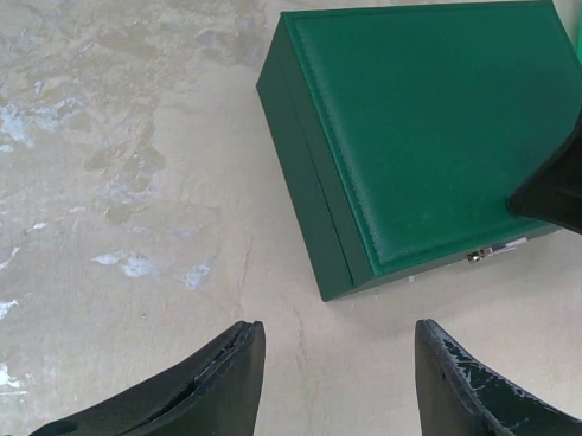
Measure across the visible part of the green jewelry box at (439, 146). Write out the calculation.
Real span ≈ 16.6 cm
Opposite edges: (397, 8), (472, 251)
Span in the image = sqrt((472 - 397)^2 + (251 - 8)^2) = 254 px
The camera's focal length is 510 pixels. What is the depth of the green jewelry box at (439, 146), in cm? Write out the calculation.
Distance = focal length * real span / span in the image = 510 * 16.6 / 254 = 33.3 cm
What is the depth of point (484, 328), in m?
0.40
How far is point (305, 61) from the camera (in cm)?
30.1
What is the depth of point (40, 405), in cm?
28.2
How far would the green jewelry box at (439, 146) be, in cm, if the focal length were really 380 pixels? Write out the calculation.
Distance = focal length * real span / span in the image = 380 * 16.6 / 254 = 24.8 cm
